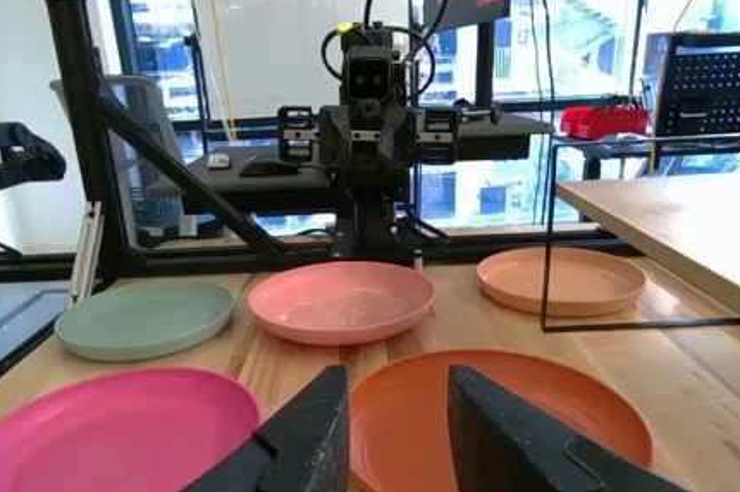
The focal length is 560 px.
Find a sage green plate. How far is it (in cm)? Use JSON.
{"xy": [145, 319], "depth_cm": 61.4}
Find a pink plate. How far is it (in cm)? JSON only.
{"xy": [329, 305], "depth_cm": 63.6}
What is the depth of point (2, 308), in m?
2.98
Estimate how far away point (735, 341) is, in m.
0.51
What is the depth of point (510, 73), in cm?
343.0
